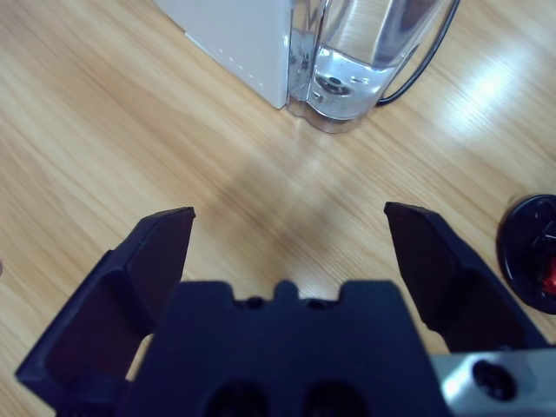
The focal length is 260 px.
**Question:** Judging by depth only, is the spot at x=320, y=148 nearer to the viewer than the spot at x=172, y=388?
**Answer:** no

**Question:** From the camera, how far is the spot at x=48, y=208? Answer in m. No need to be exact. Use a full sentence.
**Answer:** Relative to the camera, the spot at x=48, y=208 sits at a depth of 0.22 m.

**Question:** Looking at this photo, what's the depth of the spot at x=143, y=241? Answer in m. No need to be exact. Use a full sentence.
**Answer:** The distance between the lens and the spot at x=143, y=241 is 0.08 m.

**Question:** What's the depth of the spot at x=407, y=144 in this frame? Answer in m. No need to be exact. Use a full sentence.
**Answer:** The picture puts the spot at x=407, y=144 at a depth of 0.25 m.

